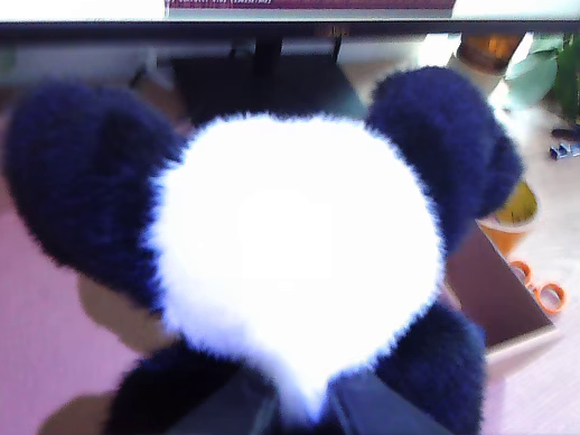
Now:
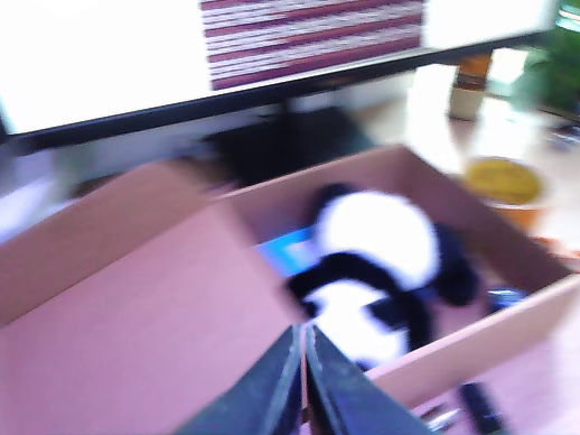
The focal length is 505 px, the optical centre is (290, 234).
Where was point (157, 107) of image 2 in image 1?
[96, 22]
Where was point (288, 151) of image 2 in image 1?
[257, 100]
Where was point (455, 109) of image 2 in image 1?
hidden
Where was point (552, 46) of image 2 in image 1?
[573, 36]
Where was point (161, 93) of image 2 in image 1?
[104, 5]
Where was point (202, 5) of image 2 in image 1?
out of view
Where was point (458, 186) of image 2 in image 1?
hidden
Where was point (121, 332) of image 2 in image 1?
[6, 305]
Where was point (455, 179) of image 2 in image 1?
hidden
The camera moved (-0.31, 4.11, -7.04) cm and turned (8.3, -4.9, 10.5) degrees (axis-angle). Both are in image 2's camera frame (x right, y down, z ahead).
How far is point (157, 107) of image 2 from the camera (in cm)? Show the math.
Same point in image 1: (96, 22)
Lens distortion: small
Without the rotation = (96, 22) rotated by (-8.3, 4.9, -10.5) degrees = (125, 140)
Parallax in y = 140 - 107 = 33 px
Pixels from centre = 140 - 234 = -94 px
Depth = (focal length * move down - pixels from centre * move ahead) / parallax = (505 * 4.11 - (-94) * (-7.04)) / 33 = (2075.55 - 661.76) / 33 = 1413.79 / 33 = 42.8 cm
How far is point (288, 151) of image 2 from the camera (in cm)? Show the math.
Same point in image 1: (257, 100)
Lens distortion: small
Without the rotation = (257, 100) rotated by (-8.3, 4.9, -10.5) degrees = (284, 180)
Parallax in y = 180 - 151 = 29 px
Pixels from centre = 180 - 234 = -54 px
Depth = (focal length * move down - pixels from centre * move ahead) / parallax = (505 * 4.11 - (-54) * (-7.04)) / 29 = (2075.55 - 380.16) / 29 = 1695.39 / 29 = 58.5 cm
